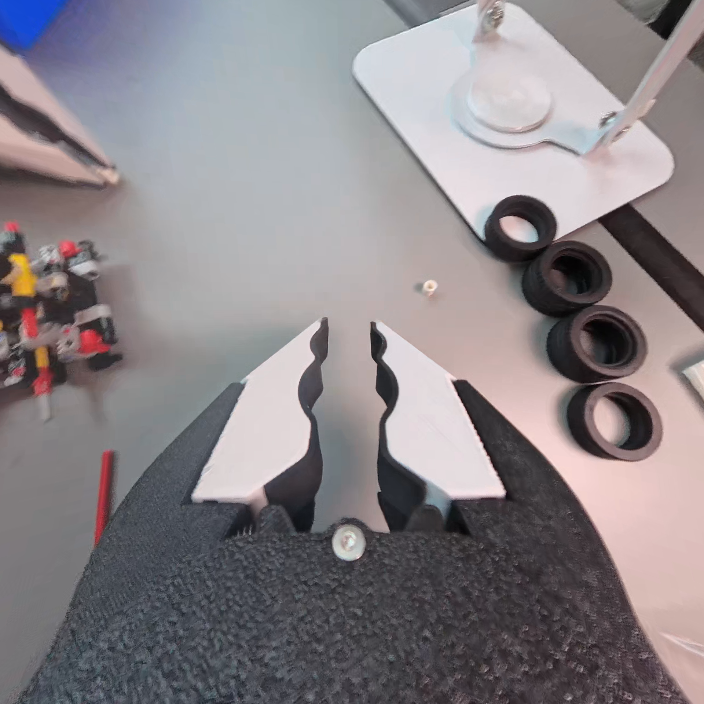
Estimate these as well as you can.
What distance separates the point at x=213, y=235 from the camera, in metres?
0.209 metres
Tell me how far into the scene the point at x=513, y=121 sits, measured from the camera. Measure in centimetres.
21.8 centimetres
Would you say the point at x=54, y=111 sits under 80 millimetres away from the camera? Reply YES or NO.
NO
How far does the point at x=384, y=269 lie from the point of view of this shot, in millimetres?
202 millimetres
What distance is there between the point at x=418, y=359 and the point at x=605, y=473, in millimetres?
150 millimetres
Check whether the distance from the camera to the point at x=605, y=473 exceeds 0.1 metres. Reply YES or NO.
YES
